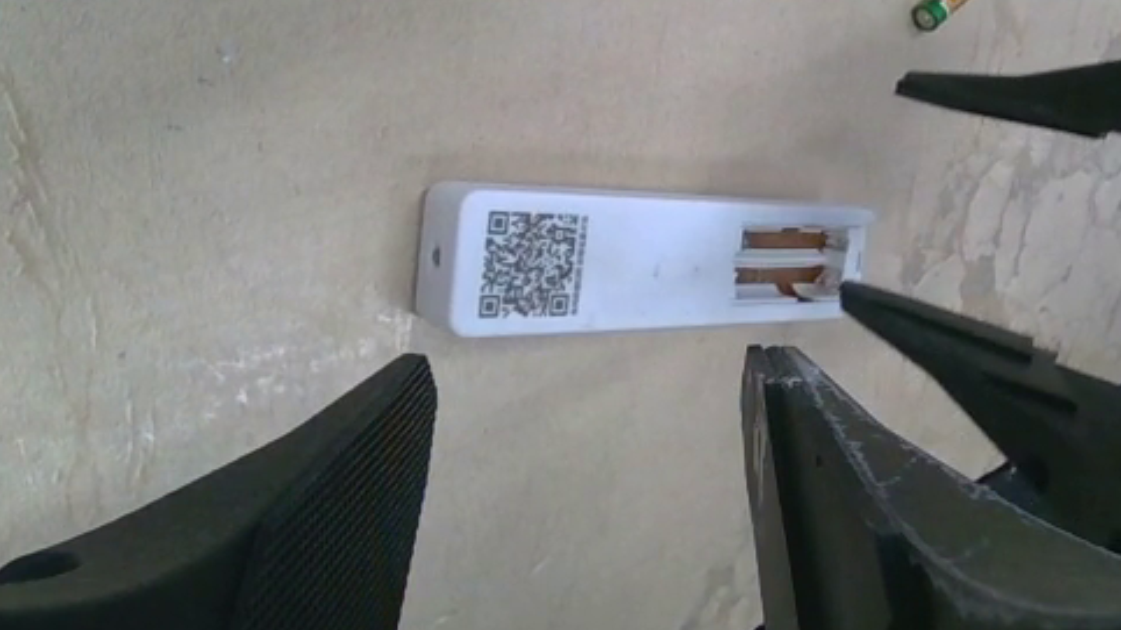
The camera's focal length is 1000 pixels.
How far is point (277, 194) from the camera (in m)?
0.221
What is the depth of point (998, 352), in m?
0.235
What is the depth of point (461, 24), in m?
0.244
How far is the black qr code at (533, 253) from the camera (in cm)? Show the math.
Physical size ≈ 2.4 cm
Edges: (528, 314), (537, 215)
Size in pixels = √((537 − 528)² + (314 − 215)²) = 99 px
Depth = focal length × physical size ÷ size in pixels = 1000 × 2.4 ÷ 99 = 24.2 cm
